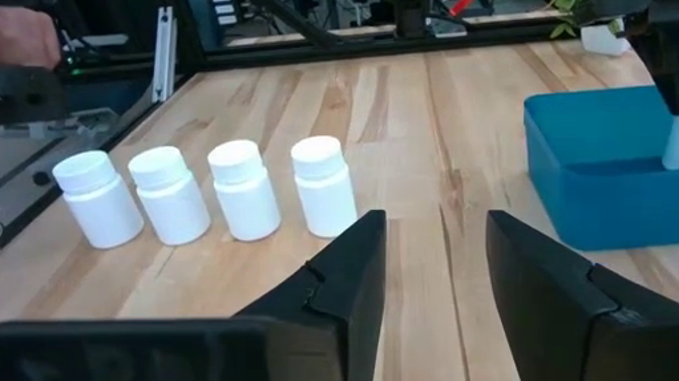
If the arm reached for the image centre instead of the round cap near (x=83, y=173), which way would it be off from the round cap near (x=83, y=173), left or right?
right

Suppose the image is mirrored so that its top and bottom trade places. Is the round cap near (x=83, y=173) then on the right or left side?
left

